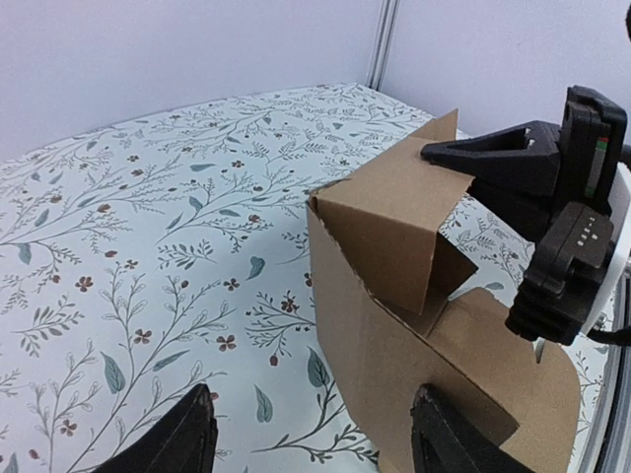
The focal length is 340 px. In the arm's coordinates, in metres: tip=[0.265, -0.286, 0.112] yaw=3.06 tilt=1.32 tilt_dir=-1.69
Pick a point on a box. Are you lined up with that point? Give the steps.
Box: at (392, 335)
Where the gripper would land if lowered vertically: (284, 467)
Gap right in the picture: about 0.024 m
Gap up in the picture: about 0.019 m
Picture right, in the arm's axes = (cos(yaw), sin(yaw)) = (cos(3.06), sin(3.06)) = (-0.997, 0.082)
Picture up, in the arm's axes = (-sin(yaw), cos(yaw)) = (-0.082, -0.997)
Move = gap right * picture right + gap up * picture up = 0.024 * (-0.997, 0.082) + 0.019 * (-0.082, -0.997) = (-0.025, -0.017) m
Goal = tip + move = (0.265, -0.286) + (-0.025, -0.017) = (0.240, -0.303) m
Length of the move = sqrt((-0.025)^2 + (-0.017)^2) = 0.030 m
Lined up (within 0.02 m)? 0.030 >= 0.02, so no
